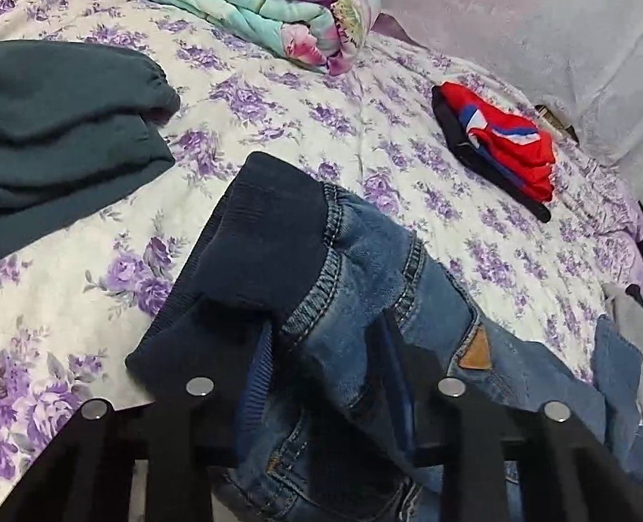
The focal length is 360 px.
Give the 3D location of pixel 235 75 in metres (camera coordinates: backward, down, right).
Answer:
(-0.305, -0.178, -0.084)

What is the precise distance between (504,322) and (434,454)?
283 millimetres

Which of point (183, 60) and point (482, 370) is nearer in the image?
point (482, 370)

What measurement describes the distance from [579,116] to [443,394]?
996mm

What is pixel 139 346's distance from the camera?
4.98 inches

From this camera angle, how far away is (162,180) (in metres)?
0.193

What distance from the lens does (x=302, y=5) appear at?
360mm

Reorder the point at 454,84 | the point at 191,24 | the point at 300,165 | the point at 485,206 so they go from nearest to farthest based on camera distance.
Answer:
the point at 300,165 < the point at 191,24 < the point at 485,206 < the point at 454,84

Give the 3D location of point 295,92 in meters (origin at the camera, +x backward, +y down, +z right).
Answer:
(-0.342, -0.175, -0.028)

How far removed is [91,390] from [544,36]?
0.978 meters

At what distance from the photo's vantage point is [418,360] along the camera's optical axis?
0.093 metres

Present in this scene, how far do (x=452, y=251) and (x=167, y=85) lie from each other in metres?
0.292

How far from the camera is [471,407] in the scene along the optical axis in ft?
0.234

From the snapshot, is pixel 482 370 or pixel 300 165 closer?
pixel 482 370

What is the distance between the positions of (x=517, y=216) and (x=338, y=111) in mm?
317

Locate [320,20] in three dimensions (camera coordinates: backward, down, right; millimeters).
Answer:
(-367, -294, -2)

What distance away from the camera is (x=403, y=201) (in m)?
0.341

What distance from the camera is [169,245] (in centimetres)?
17.2

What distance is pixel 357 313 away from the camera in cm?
12.7

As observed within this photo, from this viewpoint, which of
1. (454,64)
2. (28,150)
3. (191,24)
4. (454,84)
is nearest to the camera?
(28,150)

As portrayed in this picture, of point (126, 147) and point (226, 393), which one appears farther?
point (126, 147)

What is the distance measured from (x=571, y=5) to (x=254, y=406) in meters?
0.983

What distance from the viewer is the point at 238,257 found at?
0.412 feet
